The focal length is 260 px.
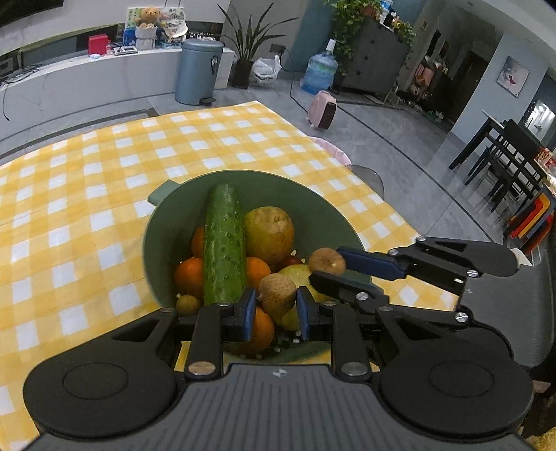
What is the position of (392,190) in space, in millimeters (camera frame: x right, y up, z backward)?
(651, 239, -1374)

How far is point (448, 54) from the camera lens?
11.101ft

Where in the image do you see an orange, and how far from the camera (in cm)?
[260, 330], 20.2 cm

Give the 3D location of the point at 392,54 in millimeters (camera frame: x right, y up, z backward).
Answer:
(1370, 2152, -2378)

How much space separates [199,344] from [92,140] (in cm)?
45.2

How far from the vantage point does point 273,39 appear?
1798mm

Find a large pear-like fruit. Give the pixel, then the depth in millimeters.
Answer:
(269,234), 247 millimeters

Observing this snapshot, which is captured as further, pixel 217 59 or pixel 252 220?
pixel 217 59

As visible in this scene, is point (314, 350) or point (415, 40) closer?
point (314, 350)

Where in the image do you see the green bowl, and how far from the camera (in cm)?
[163, 222], 20.8 cm

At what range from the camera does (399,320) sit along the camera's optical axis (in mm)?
88

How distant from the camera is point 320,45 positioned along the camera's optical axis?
2.109 m

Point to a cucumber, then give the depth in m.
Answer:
[223,243], 0.206 m

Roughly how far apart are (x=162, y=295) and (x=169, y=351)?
104mm

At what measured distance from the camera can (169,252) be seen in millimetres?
218

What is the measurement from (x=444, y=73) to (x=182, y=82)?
16.299 feet

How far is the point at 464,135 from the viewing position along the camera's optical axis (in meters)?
3.300

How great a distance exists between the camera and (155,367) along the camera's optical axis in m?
0.056

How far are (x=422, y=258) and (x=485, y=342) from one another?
0.254 ft

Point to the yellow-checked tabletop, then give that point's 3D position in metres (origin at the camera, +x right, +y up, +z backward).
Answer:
(86, 194), at (-0.258, 0.050, -0.275)

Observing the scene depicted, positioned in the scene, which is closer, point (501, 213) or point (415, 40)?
point (501, 213)

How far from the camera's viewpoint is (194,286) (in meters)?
0.213
